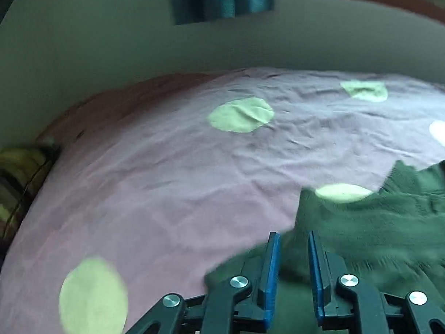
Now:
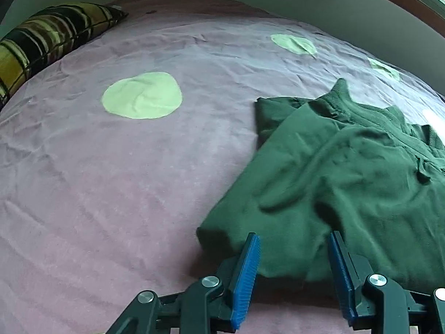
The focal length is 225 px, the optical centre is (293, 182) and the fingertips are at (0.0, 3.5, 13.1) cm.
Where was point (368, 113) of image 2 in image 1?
[364, 226]
